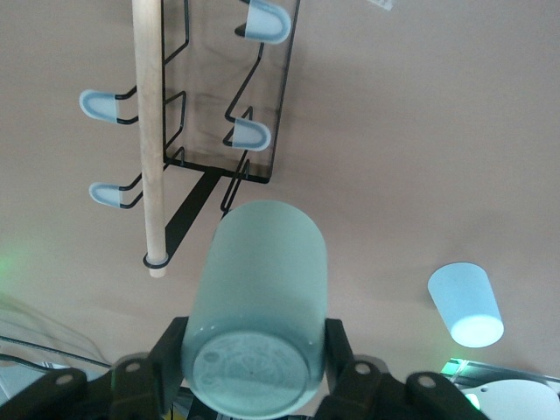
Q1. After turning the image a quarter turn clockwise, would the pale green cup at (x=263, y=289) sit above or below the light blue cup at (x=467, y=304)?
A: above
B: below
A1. A

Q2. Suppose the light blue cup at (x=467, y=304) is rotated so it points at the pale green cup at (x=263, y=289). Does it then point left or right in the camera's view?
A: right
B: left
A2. B

